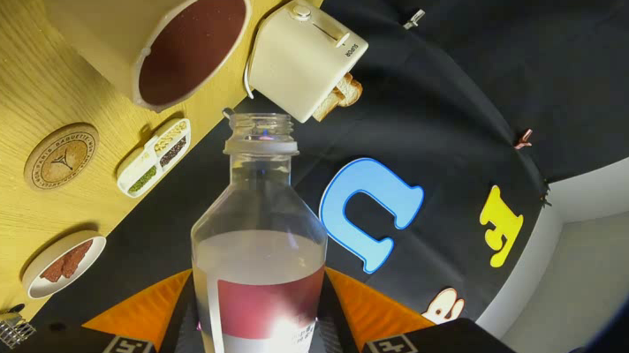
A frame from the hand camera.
[INFO] the cup at (149,29) observed depth: 7.2 cm
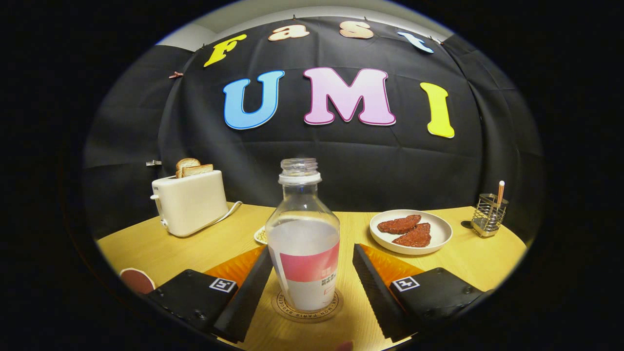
[INFO] the spot at (377,201) observed depth: 59.2 cm
